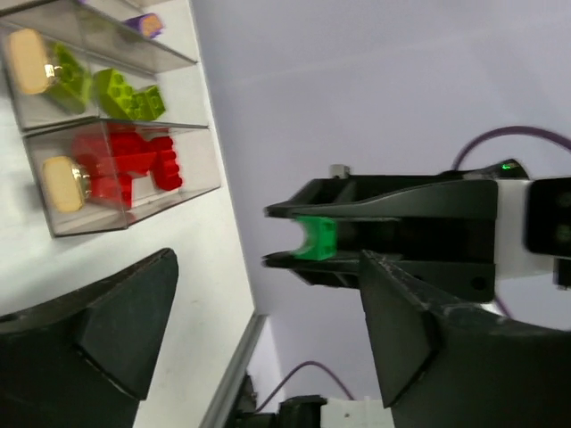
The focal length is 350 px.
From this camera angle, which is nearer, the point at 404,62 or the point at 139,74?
the point at 139,74

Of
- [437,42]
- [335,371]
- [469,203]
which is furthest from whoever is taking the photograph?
[335,371]

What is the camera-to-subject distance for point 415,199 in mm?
173

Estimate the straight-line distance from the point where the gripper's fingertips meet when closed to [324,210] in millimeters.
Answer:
37

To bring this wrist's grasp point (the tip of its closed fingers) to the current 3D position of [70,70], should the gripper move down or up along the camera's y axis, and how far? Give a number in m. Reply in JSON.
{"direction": "up", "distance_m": 0.116}

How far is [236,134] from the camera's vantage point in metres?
0.699

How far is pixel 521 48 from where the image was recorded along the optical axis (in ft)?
1.921

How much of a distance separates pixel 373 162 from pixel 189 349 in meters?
0.464

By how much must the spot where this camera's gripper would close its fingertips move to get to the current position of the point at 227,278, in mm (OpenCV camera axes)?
(-84, 89, 454)

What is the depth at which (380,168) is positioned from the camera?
67.6cm

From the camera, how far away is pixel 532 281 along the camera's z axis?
26.08 inches

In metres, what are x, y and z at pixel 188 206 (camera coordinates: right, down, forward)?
(-0.128, -0.016, 0.499)

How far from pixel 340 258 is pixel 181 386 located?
1.115 ft

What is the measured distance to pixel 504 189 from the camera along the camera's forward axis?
0.187 metres

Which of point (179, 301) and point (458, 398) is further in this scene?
point (179, 301)

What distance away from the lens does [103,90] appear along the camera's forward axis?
32.1 centimetres

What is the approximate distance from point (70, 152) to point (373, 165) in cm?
54.5

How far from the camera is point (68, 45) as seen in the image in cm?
23.1

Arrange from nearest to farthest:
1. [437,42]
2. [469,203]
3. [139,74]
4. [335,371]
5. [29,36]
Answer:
[469,203], [29,36], [139,74], [437,42], [335,371]

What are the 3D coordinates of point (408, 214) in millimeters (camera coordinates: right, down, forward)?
(63, -1, 171)

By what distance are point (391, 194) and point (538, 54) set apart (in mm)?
620

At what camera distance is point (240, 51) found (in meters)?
0.658

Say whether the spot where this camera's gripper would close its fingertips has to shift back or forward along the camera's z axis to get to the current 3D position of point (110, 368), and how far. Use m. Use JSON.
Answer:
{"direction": "back", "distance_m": 0.064}

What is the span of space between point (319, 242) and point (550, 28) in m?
0.677

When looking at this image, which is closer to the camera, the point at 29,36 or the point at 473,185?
the point at 473,185

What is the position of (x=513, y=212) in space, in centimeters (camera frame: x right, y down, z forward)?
(12.7, -0.3, 18.7)

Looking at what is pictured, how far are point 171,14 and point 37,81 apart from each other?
0.261m
